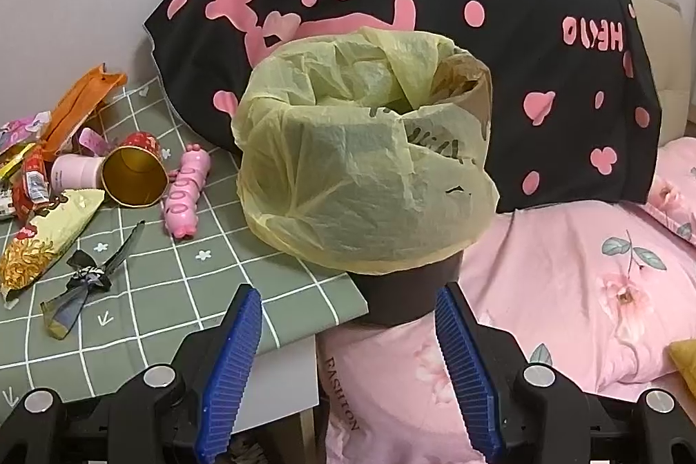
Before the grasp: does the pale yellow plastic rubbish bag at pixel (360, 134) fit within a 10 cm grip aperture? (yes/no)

No.

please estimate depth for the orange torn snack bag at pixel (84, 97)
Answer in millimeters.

~439 mm.

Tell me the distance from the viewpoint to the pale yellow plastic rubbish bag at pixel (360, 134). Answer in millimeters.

~299 mm.

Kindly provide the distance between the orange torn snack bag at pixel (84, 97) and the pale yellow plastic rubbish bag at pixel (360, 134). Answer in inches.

~14.3 in.

